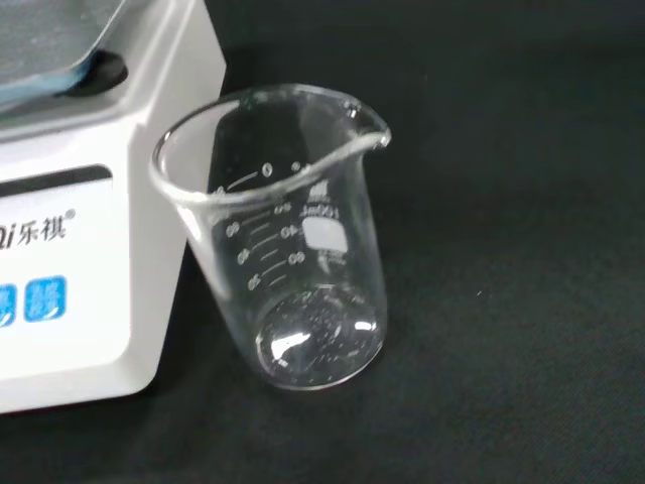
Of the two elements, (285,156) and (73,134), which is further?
(73,134)

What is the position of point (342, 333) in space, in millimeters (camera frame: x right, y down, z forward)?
(5, 29, 194)

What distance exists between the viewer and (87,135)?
0.214 m

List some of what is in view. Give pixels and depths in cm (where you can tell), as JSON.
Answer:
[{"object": "white electronic scale", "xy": [91, 203], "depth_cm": 19.9}, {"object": "small clear glass beaker", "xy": [287, 242]}]

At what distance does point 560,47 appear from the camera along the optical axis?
32.5 cm

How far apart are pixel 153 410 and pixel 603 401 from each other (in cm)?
13.2

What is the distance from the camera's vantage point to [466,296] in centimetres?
20.5

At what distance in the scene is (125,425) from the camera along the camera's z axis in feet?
0.629

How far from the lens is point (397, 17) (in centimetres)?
39.6

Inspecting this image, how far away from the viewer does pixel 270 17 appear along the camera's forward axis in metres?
0.438

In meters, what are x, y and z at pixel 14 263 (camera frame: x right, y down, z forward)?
(-0.097, 0.006, 0.194)

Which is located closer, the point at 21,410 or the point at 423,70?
the point at 21,410

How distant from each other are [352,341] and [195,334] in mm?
59

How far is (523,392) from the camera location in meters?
0.174

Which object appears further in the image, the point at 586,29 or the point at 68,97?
the point at 586,29

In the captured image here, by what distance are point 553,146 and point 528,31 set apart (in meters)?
0.117

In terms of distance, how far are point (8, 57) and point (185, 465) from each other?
17.5 centimetres

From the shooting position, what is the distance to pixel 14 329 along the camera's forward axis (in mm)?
185
